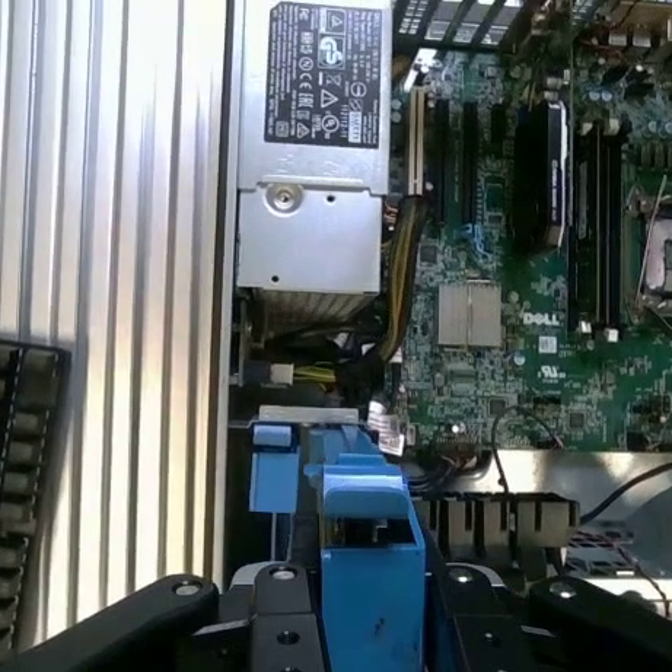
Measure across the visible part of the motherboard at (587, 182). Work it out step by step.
True span ≈ 29.8 cm
Edges: (584, 448), (590, 33)
Span in pixels = sqrt((590 - 584)^2 + (448 - 33)^2) = 415 px
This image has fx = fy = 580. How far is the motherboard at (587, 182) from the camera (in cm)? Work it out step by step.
Depth = focal length * true span / span in pixels = 580 * 29.8 / 415 = 41.6 cm
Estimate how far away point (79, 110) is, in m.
0.41
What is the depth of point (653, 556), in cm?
34.5
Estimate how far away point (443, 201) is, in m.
0.40
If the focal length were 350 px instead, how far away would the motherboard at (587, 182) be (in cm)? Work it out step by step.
Depth = focal length * true span / span in pixels = 350 * 29.8 / 415 = 25.1 cm
